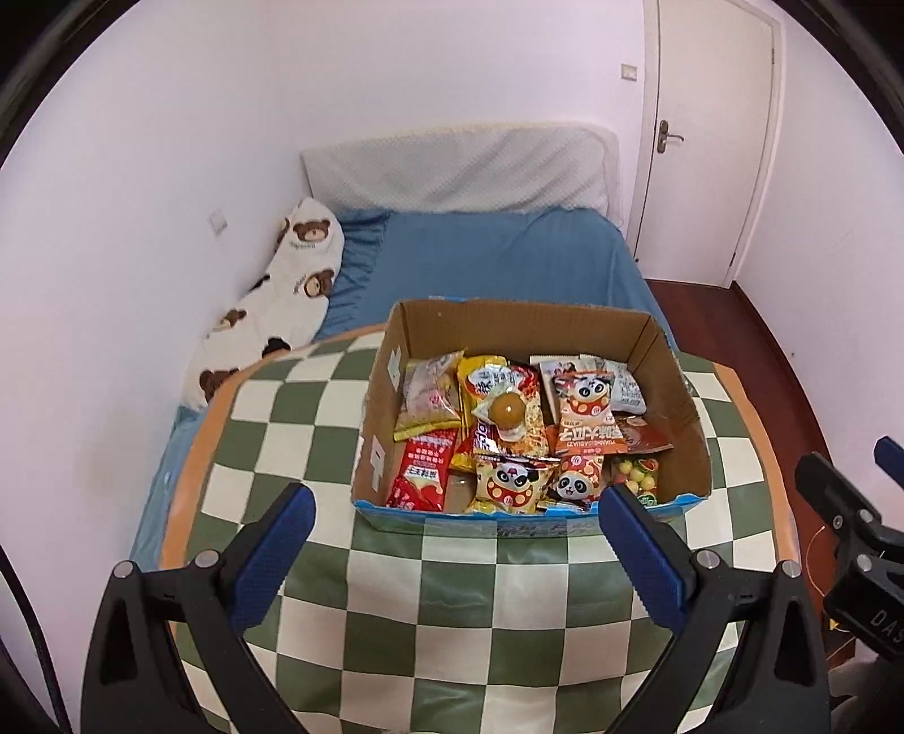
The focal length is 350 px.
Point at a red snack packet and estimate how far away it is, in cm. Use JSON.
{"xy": [418, 488], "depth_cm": 35.7}
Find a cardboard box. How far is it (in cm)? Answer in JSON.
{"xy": [422, 330], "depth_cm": 43.2}
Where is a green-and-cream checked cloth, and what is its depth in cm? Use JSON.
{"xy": [381, 630], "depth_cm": 28.5}
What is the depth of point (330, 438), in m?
0.403
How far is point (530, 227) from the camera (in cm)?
134.6
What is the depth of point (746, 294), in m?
1.569
